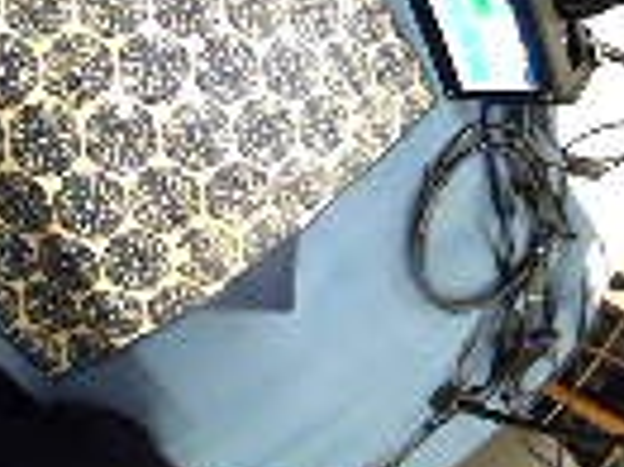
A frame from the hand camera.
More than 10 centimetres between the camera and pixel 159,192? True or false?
True
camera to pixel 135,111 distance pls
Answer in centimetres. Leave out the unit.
18
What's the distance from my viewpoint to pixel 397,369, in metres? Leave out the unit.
0.35
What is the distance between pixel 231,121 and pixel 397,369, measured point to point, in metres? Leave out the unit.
0.27
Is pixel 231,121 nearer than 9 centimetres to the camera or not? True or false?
False
